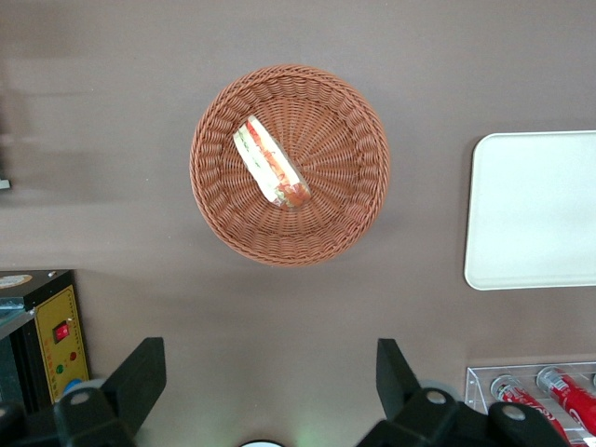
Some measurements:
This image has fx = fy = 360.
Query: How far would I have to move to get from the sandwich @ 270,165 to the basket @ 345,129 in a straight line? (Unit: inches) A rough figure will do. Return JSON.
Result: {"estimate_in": 6}
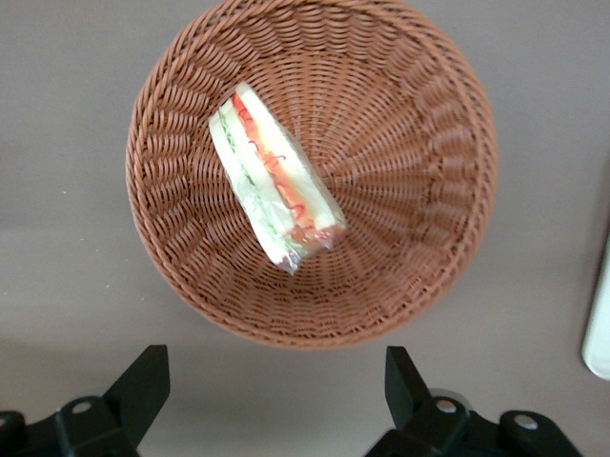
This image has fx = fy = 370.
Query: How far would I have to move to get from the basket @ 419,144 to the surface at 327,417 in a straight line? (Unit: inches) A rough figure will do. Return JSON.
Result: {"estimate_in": 12}
